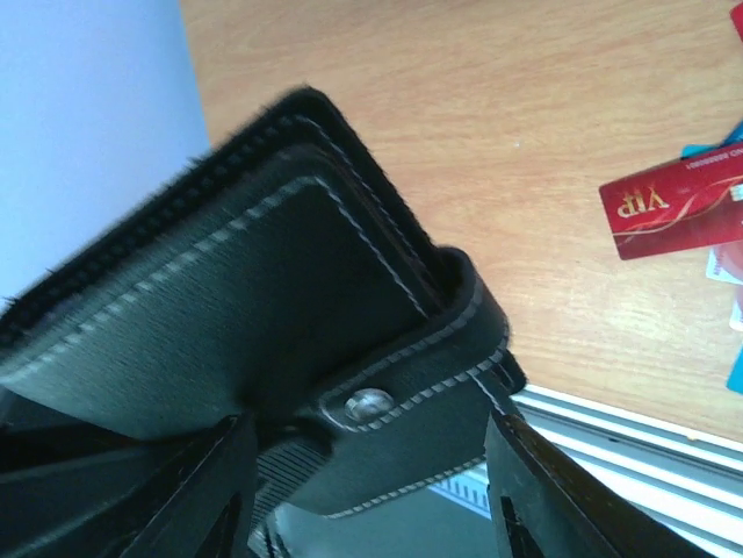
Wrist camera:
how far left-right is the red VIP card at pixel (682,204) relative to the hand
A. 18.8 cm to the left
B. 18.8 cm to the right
B.
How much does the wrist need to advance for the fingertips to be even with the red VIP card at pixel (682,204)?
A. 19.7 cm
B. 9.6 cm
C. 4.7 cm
A.
